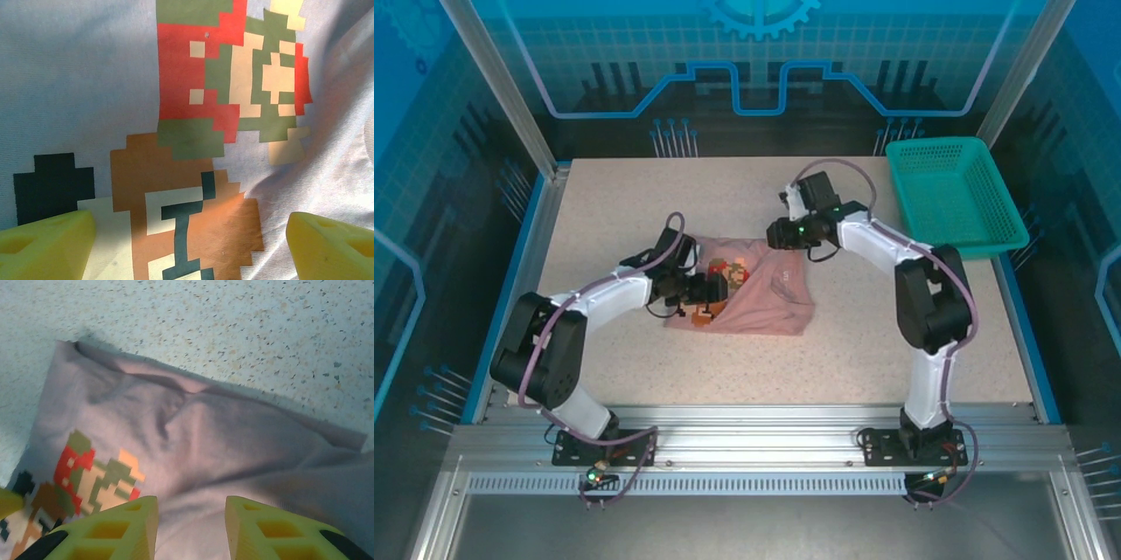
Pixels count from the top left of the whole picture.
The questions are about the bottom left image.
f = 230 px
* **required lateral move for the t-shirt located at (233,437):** Right.
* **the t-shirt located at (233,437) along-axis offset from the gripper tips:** 2.6 inches.
